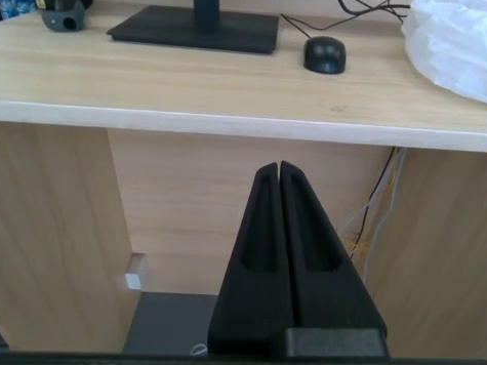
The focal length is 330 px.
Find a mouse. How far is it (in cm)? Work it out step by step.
Location: (324, 50)
Opposite edges: (305, 53), (346, 56)
Span in the image = √((346 - 305)² + (56 - 53)²) = 41 px
Physical span ≈ 4.8 cm
Depth = focal length · physical span / span in the image = 330 · 4.8 / 41 = 38.6 cm
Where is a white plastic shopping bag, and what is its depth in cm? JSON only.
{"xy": [486, 52], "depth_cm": 32.6}
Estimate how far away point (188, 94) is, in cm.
31.5
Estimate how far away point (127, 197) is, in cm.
92.3
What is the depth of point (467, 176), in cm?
58.6
